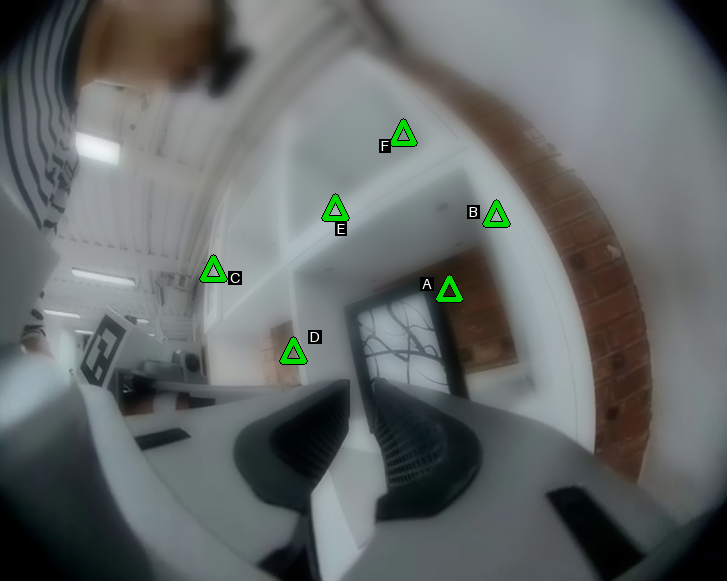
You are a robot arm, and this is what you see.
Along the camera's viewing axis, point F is thirty-seven centimetres out.
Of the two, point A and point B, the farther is point A.
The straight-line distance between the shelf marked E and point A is thirty-three centimetres.
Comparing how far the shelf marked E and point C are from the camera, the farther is point C.
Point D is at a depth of seventy-five centimetres.
